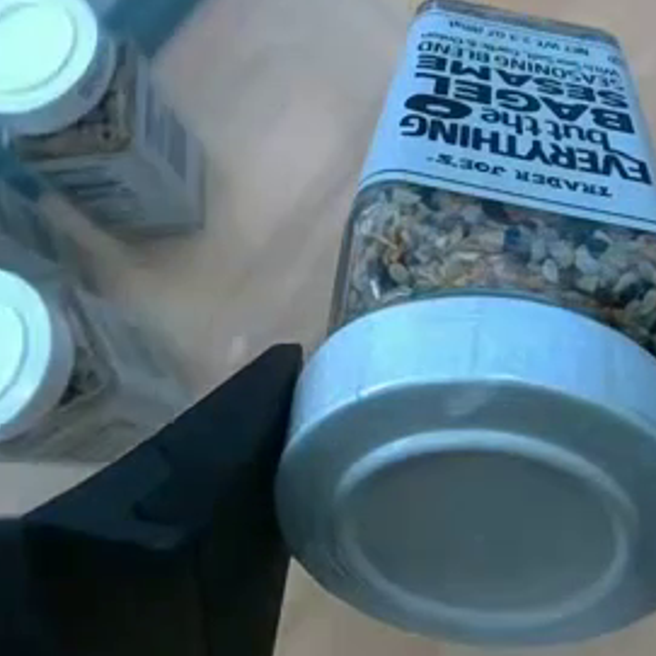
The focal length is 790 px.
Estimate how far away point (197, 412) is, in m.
0.081
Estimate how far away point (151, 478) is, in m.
0.067
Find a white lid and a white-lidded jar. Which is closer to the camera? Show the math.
White lid: pixel (495, 497), depth ~ 7.8 cm
White-lidded jar: pixel (54, 73), depth ~ 22.6 cm
Comparison: 7.8 < 22.6
Closer: white lid
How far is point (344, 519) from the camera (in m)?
0.080
